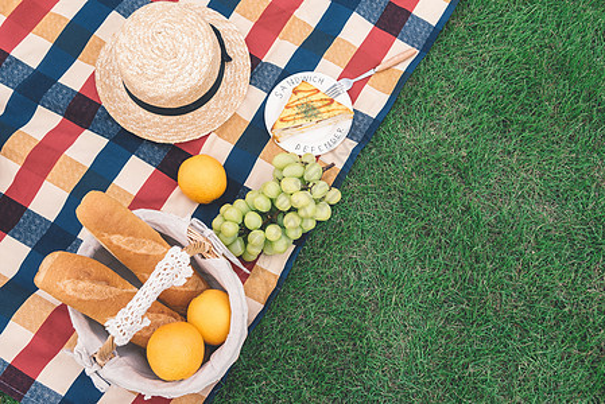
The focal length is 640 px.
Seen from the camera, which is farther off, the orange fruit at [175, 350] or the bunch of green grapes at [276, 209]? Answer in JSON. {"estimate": "bunch of green grapes"}
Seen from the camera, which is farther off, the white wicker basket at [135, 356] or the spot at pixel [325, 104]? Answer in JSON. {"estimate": "spot at pixel [325, 104]"}
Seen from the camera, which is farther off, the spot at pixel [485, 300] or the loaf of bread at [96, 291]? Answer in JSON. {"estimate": "spot at pixel [485, 300]"}
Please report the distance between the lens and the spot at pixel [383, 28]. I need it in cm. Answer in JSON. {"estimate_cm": 116.5}
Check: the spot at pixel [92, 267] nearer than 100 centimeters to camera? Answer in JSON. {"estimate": true}
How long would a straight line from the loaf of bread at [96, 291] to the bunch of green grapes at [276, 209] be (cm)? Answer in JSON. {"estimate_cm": 31.8}
